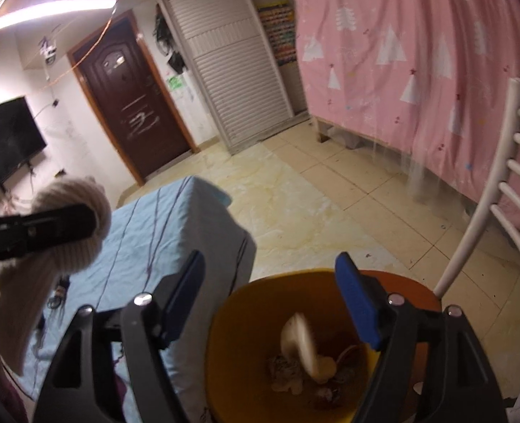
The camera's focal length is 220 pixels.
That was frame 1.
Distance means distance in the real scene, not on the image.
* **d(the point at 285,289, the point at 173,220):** 0.17 meters
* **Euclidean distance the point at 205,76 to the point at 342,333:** 2.00 meters
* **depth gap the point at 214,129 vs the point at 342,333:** 1.98 meters
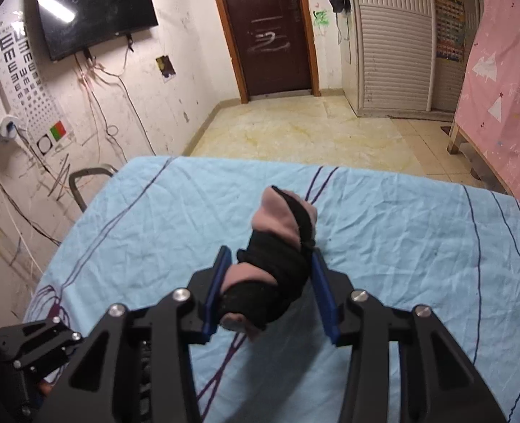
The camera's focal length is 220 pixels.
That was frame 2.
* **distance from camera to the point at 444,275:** 0.12 meters
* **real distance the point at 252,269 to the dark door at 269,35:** 2.49 meters
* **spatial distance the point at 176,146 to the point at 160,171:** 1.49 meters
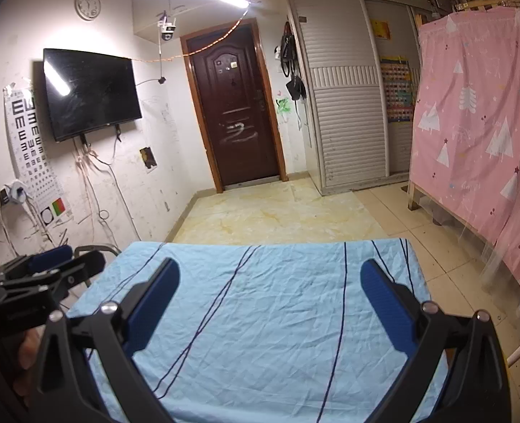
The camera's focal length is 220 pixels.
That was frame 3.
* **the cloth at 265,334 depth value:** 0.23 meters
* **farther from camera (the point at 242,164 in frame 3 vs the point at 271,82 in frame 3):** the point at 242,164 in frame 3
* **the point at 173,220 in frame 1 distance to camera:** 0.26 meters
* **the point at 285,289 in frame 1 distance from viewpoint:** 0.29 meters
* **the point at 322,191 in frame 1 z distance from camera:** 1.33 meters
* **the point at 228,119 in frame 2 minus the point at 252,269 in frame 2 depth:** 2.01 meters
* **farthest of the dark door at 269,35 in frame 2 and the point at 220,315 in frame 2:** the dark door at 269,35 in frame 2
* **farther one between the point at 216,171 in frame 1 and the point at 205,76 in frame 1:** the point at 216,171 in frame 1
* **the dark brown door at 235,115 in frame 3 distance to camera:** 2.43 meters
